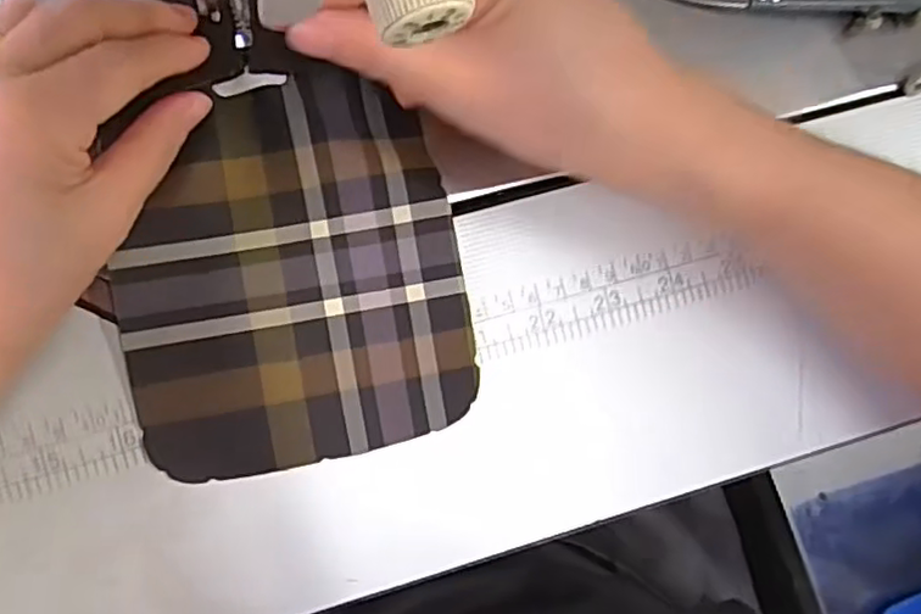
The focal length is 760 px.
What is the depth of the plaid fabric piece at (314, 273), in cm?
26.0
